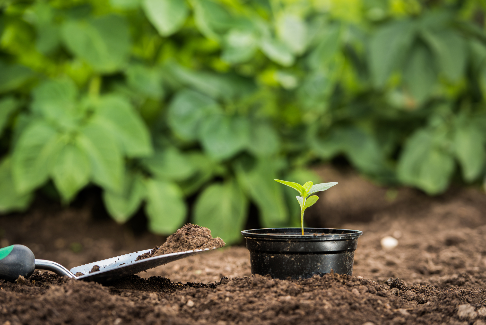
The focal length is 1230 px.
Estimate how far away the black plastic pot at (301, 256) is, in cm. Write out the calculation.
Opposite edges: (241, 233), (361, 233)
True size ≈ 10.9 cm
Apparent size = 361 - 241 = 120 px
Depth = focal length * true size / apparent size = 1230 * 10.9 / 120 = 111.7 cm
